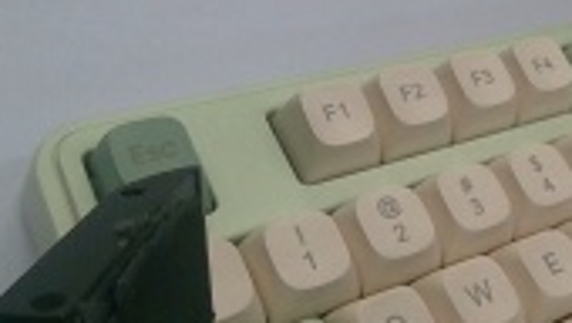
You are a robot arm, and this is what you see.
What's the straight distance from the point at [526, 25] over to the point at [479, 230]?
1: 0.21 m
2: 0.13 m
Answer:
2
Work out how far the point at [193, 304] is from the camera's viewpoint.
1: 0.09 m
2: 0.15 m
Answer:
1
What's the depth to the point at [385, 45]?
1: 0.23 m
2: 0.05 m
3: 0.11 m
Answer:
1
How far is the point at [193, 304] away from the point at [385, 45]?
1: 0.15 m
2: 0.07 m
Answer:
1
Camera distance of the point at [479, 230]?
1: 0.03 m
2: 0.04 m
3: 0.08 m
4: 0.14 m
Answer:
4
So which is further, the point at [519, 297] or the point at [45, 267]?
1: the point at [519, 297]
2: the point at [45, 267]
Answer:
1
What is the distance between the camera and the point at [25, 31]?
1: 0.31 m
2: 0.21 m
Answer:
2
